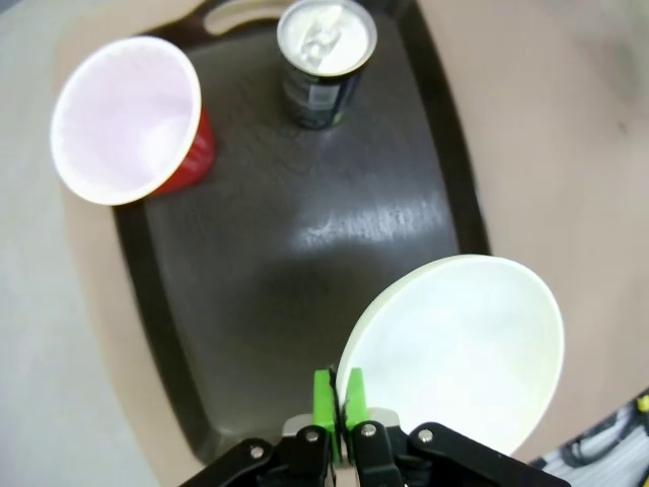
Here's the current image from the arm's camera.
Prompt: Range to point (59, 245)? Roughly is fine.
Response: Approximately 28 cm

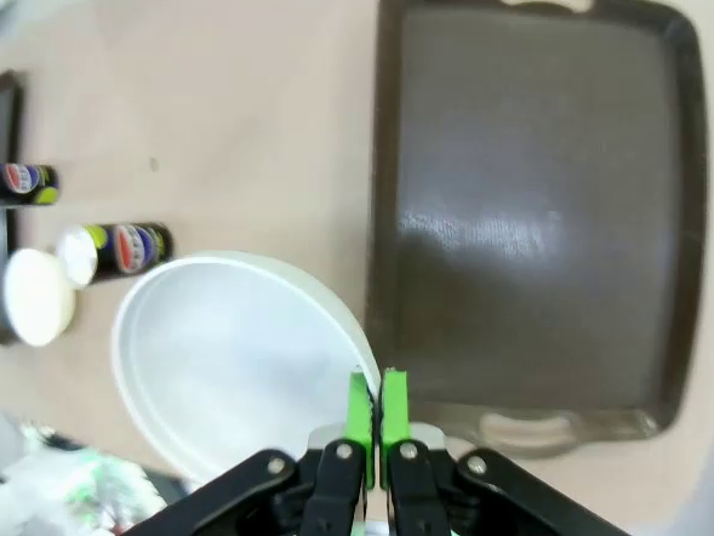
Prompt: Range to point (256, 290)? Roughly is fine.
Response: Approximately 16 cm

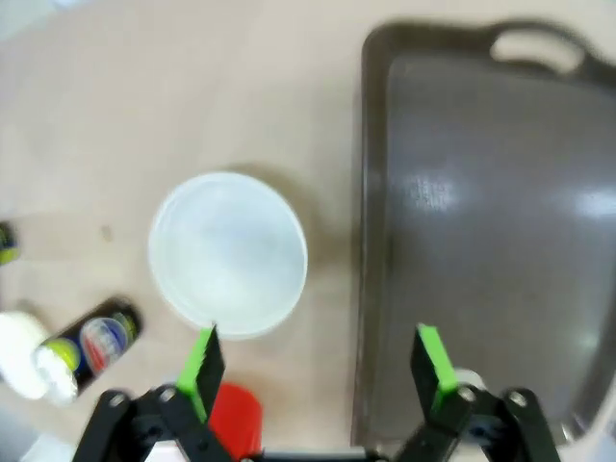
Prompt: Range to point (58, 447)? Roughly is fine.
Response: Approximately 52 cm

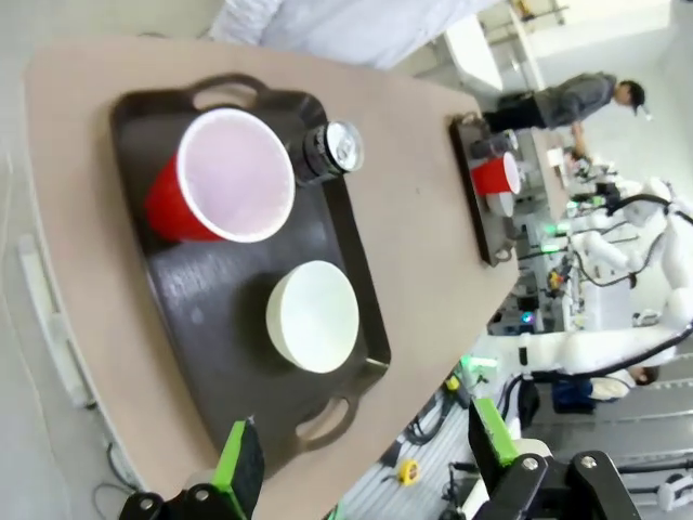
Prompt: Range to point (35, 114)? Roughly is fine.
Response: Approximately 24 cm

